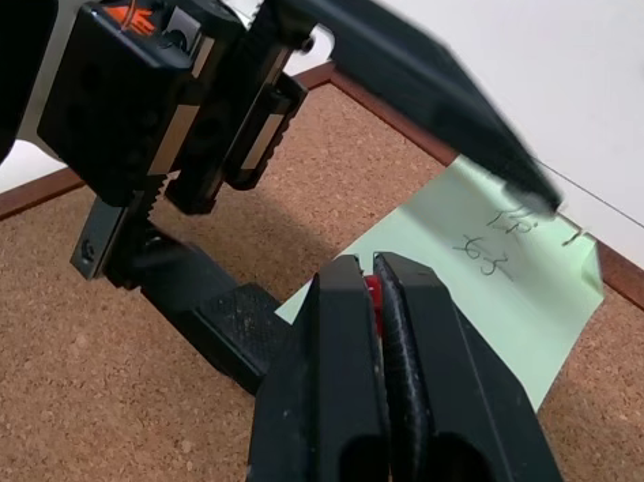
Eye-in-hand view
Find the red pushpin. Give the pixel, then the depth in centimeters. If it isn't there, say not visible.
(373, 290), 8.6 centimeters
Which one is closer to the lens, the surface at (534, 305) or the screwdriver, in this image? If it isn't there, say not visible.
not visible
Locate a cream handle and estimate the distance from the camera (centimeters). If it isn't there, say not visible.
not visible
